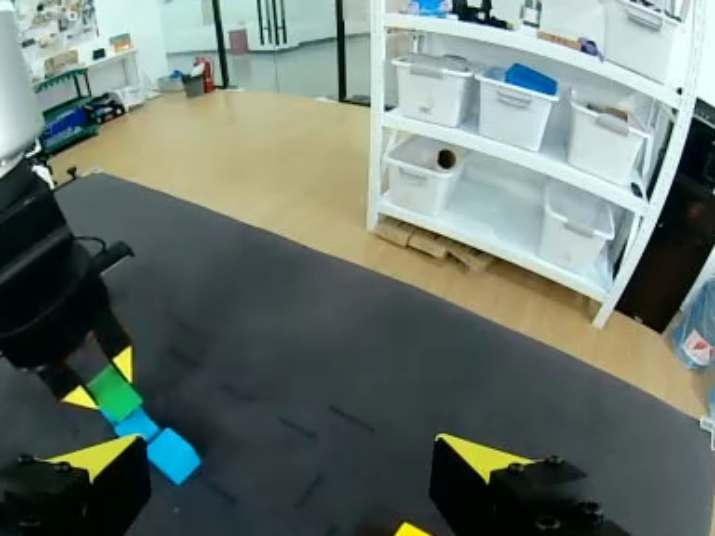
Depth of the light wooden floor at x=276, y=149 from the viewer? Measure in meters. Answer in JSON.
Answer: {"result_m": 2.36}
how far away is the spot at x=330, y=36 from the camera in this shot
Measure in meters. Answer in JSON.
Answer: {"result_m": 2.84}
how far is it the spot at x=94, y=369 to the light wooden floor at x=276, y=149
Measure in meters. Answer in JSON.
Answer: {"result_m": 2.31}
